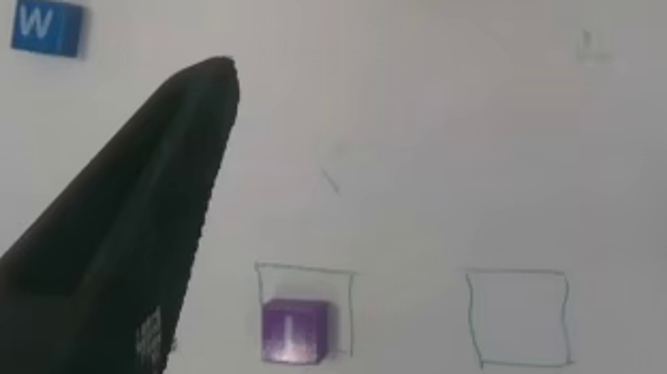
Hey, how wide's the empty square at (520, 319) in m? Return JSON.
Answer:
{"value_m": 0.048}
